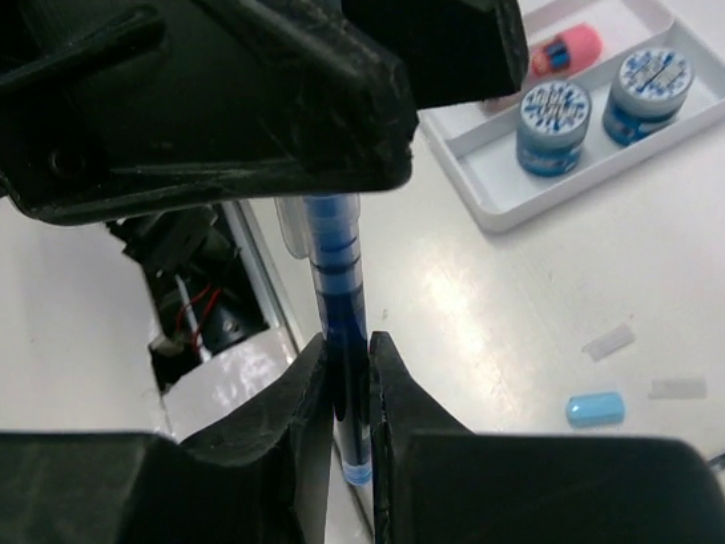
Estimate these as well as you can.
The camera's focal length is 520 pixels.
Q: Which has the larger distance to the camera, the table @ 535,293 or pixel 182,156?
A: The table @ 535,293
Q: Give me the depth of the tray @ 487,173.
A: 535 millimeters
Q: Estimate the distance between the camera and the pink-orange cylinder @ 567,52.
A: 520 millimeters
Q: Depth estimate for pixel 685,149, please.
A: 497 millimeters
